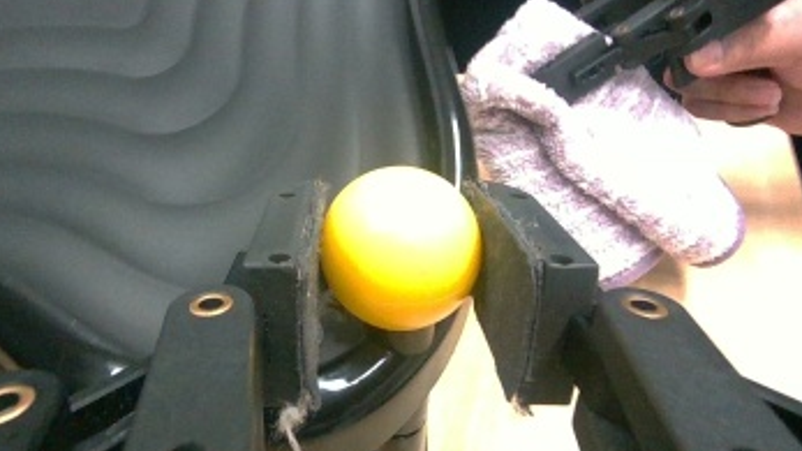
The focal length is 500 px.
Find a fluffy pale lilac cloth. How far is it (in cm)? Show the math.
Position in the image: (602, 163)
Endpoints: (483, 49), (716, 260)
Span in the image = √((716 − 483)² + (260 − 49)²) = 314 px
Physical span ≈ 15.0 cm
Depth = focal length × physical span / span in the image = 500 × 15.0 / 314 = 23.9 cm
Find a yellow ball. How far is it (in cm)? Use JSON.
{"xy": [398, 246], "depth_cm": 8.9}
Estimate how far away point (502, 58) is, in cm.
24.6
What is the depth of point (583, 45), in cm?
23.3
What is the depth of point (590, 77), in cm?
23.6
